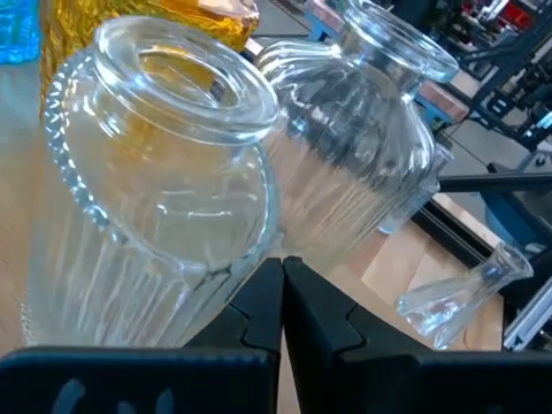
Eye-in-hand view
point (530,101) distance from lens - 1535 millimetres
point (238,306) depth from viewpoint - 71 millimetres
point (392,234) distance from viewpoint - 530 millimetres
